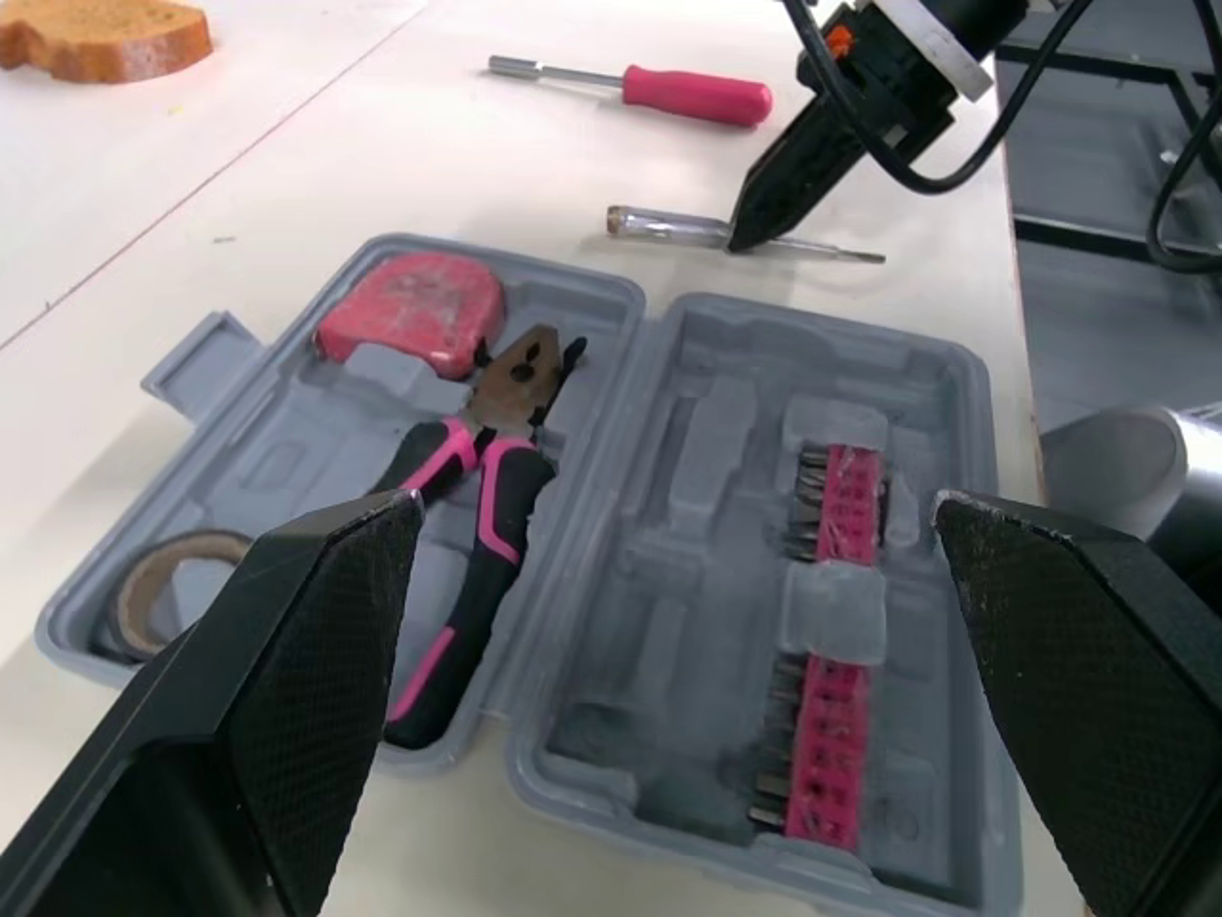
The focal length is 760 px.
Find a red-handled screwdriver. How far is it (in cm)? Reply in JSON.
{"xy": [701, 96], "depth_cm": 42.3}
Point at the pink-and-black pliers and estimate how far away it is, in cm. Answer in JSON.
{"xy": [489, 434], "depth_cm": 24.8}
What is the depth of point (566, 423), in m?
0.251
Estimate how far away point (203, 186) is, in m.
0.368
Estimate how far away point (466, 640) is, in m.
0.198
